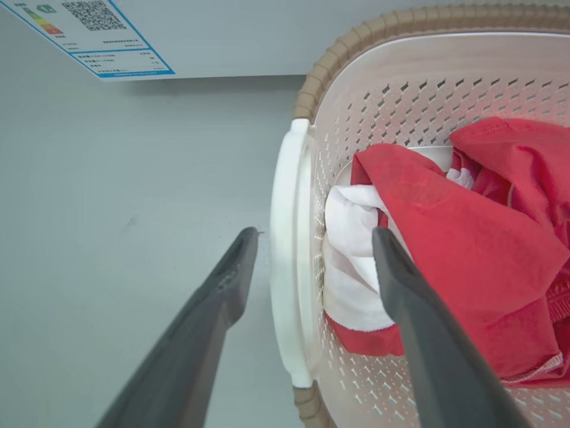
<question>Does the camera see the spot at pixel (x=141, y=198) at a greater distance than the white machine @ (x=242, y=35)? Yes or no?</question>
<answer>yes</answer>
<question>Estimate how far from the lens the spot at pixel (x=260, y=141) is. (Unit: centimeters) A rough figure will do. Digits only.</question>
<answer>31</answer>
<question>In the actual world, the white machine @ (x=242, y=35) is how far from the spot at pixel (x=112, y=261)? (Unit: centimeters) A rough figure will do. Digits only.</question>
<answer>24</answer>
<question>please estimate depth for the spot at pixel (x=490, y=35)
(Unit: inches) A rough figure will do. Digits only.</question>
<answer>6</answer>
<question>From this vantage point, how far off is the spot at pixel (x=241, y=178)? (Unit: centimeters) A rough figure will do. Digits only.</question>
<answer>30</answer>
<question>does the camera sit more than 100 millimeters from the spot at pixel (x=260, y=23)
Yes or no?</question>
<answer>yes</answer>
